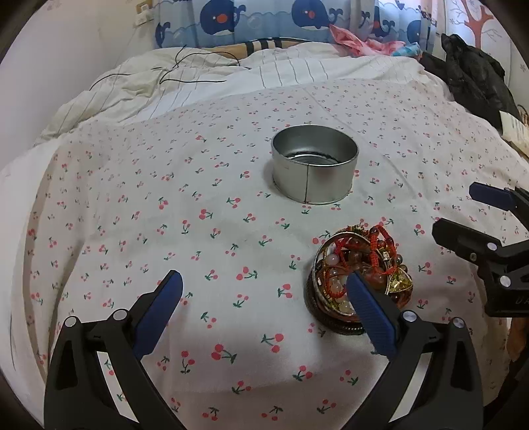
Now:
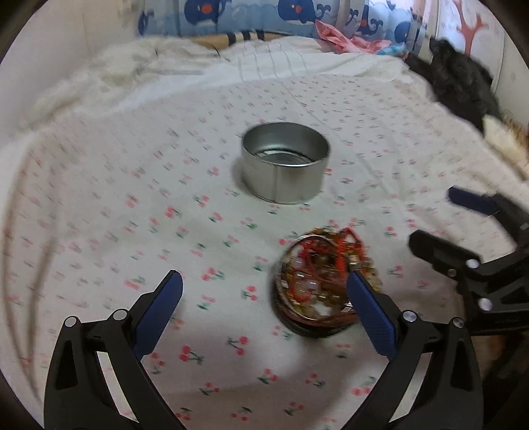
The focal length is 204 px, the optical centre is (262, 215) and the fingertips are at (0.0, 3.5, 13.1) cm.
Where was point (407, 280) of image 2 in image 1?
[435, 276]
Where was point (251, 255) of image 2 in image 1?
[285, 253]
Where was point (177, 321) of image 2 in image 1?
[210, 319]
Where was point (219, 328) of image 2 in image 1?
[253, 326]
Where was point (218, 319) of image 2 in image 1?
[252, 316]
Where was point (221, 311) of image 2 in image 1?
[254, 309]
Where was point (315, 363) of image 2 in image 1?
[349, 359]
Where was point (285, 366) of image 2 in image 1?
[319, 363]
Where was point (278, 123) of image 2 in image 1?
[306, 126]
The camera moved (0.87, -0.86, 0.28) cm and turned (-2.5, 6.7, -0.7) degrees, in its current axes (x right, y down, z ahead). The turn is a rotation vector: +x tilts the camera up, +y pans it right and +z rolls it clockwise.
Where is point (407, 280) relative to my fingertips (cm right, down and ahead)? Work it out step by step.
Match in image 1: (435, 276)
Lens distortion: too large to triangulate
Depth by eye ~ 15.8 cm
Right of the camera ~ 14.4 cm
Down from the camera ~ 6.5 cm
Offset = (right, down, depth) - fingertips = (14.4, 6.5, 15.8) - (0.0, 3.5, 13.1) = (14.4, 3.0, 2.7) cm
Between the fingers? no
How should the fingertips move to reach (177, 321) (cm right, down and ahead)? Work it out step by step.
Match in image 1: (210, 319)
Lens distortion: too large to triangulate
Depth by eye ~ 12.9 cm
Right of the camera ~ -6.4 cm
Down from the camera ~ 8.0 cm
Offset = (right, down, depth) - fingertips = (-6.4, 8.0, 12.9) - (0.0, 3.5, 13.1) = (-6.4, 4.5, -0.2) cm
Between the fingers? no
